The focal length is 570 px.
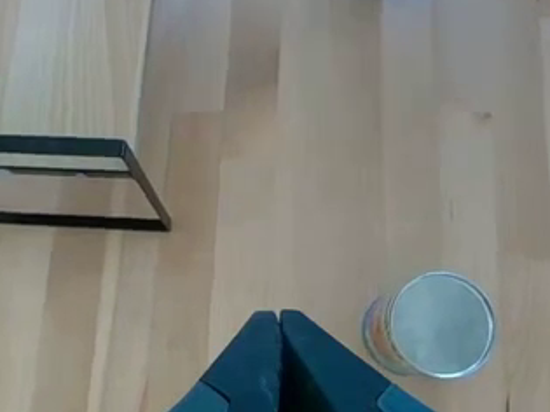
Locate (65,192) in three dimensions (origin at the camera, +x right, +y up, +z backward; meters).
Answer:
(-0.186, 0.012, -0.488)

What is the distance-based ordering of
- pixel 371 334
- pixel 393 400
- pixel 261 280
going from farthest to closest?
pixel 261 280
pixel 371 334
pixel 393 400

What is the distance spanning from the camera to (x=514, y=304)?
476 mm

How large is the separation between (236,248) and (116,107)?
6.86 inches

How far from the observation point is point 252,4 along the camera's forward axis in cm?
54.6

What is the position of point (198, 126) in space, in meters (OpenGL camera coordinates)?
(-0.070, 0.071, -0.510)

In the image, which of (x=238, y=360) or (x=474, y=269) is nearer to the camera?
(x=238, y=360)

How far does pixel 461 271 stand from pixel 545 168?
119 mm

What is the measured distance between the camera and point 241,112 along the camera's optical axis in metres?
0.514

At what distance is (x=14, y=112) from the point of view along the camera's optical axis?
35.0cm

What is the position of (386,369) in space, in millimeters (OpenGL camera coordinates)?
(88, -131, -457)

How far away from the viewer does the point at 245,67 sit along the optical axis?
52.7cm

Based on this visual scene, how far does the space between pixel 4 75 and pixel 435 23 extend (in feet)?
1.256

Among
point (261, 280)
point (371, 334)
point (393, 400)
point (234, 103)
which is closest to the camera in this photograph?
point (393, 400)

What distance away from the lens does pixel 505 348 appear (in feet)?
1.528

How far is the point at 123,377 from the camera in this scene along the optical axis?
0.447 meters

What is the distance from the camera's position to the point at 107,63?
36.2cm

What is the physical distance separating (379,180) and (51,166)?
28.2 centimetres

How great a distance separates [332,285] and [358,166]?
0.352 ft

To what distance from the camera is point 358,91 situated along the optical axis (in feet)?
1.719

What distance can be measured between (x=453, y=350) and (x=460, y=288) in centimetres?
4.0

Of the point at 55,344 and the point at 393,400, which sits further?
the point at 55,344

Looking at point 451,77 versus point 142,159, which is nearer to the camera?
point 142,159
